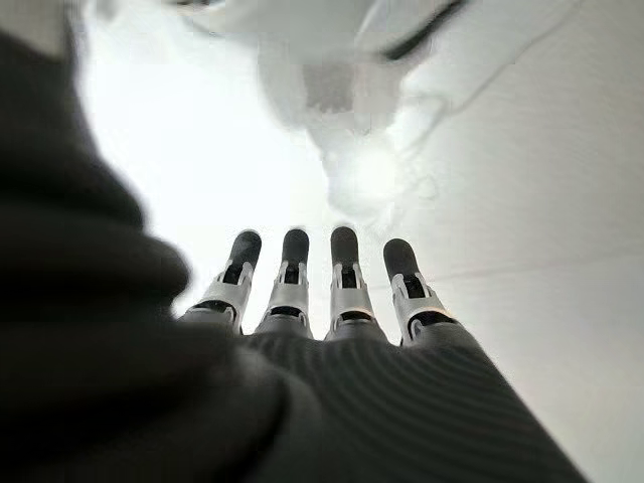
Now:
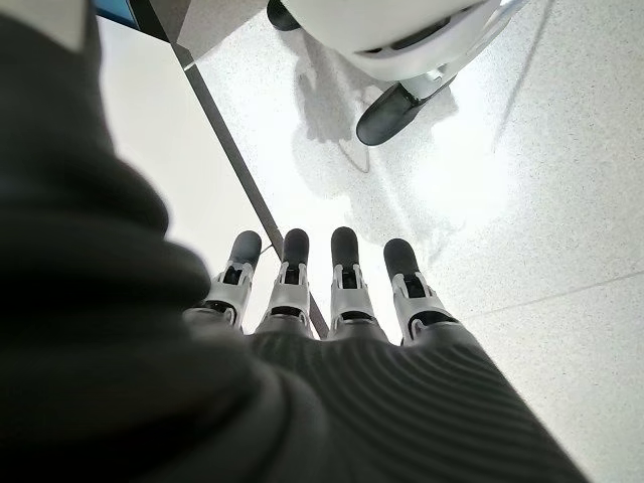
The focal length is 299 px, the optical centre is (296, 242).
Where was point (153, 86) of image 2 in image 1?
out of view
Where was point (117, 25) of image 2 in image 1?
out of view
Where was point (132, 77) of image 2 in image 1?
out of view
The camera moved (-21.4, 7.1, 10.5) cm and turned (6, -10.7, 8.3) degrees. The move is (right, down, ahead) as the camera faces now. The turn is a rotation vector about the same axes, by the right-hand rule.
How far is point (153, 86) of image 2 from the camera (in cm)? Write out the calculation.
Match in image 1: out of view, so can't triangulate
Estimated depth ≈ 46.2 cm
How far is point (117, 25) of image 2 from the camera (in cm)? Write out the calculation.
Match in image 1: out of view, so can't triangulate
Estimated depth ≈ 43.6 cm
